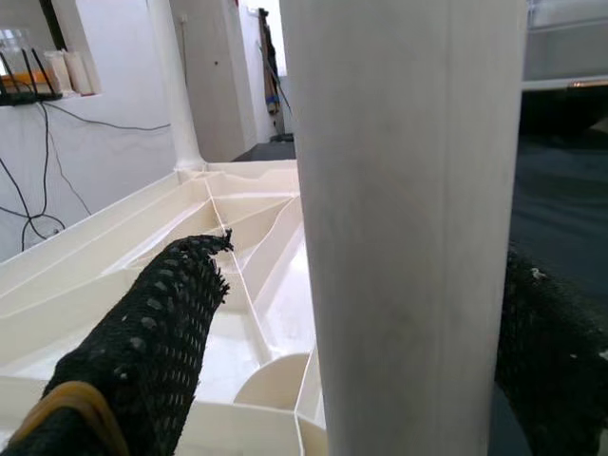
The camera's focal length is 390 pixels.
Which one is closer up, the spot at [31, 353] or the spot at [537, 326]?
=> The spot at [537, 326]
Could you estimate how far the spot at [489, 150] is from the camera (centimeters)?
=> About 5.5 cm
How distant is the spot at [296, 336] from the spot at [537, 326] (centimeters)?
=> About 17.3 cm
am i right that the spot at [296, 336] is further from camera than the spot at [322, 295]
Answer yes or no.
=> Yes
I'm wondering how far the spot at [118, 320] is from the spot at [31, 353]. Use centimeters.
=> About 23.7 cm
What's the depth of the spot at [409, 332] in this frame (centimeters)?
=> About 6.2 cm
Distance from the spot at [489, 150] to the spot at [409, 332] (centimeters)?
=> About 3.0 cm
